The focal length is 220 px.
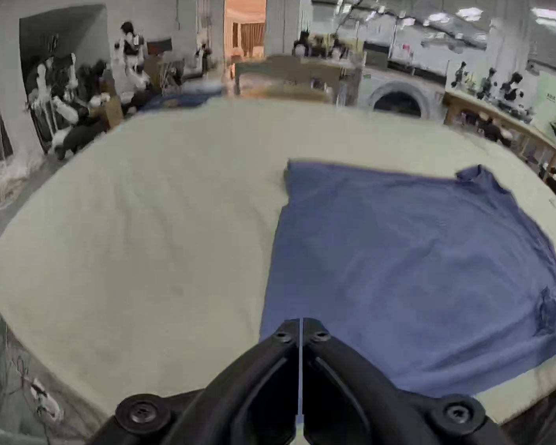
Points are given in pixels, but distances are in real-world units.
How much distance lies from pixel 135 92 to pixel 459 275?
391.7 centimetres

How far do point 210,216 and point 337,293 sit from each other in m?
0.21

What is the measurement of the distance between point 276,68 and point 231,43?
5419 millimetres

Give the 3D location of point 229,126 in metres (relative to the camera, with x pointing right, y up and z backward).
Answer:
(-0.146, 0.279, -0.611)

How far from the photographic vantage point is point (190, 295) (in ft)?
0.78

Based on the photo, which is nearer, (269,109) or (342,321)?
(342,321)

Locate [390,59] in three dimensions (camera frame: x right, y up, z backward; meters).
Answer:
(0.651, 0.985, -1.003)

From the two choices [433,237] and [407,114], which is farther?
[407,114]

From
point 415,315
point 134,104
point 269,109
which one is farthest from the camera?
point 134,104

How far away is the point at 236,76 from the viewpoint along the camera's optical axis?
1424mm

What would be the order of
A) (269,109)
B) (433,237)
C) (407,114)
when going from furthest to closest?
1. (407,114)
2. (269,109)
3. (433,237)

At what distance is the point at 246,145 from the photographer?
0.51 meters

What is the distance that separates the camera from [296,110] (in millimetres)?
770

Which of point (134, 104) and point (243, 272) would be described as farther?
point (134, 104)

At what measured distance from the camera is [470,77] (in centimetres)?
368.7

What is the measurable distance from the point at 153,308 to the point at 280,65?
1511 mm

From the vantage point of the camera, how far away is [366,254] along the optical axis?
0.926ft

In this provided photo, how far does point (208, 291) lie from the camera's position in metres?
0.24

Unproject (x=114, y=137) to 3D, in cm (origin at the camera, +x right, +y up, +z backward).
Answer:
(-55.8, 28.3, -59.9)

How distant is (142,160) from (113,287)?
1.124ft

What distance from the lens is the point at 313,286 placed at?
24.8cm

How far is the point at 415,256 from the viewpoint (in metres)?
0.28

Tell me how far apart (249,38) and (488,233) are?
6.66 meters
